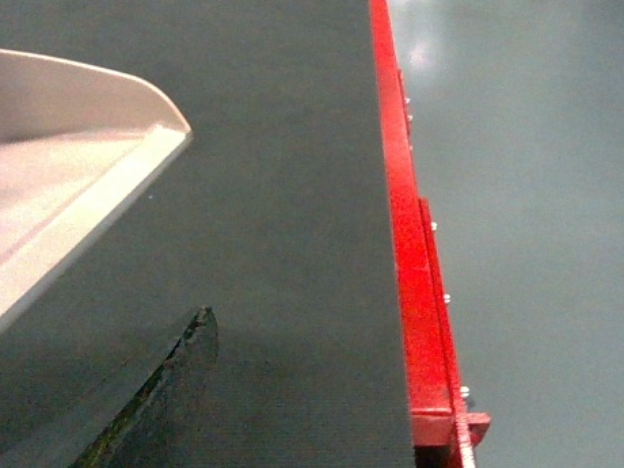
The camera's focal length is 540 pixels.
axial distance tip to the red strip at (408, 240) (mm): 320
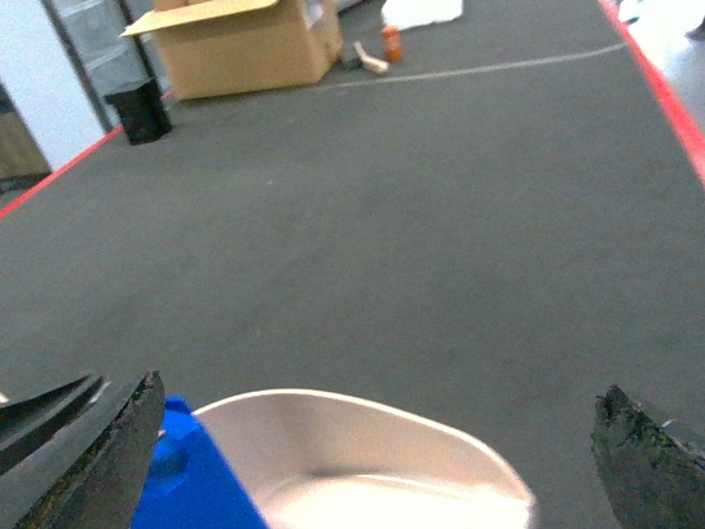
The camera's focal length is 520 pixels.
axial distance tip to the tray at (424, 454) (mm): 93
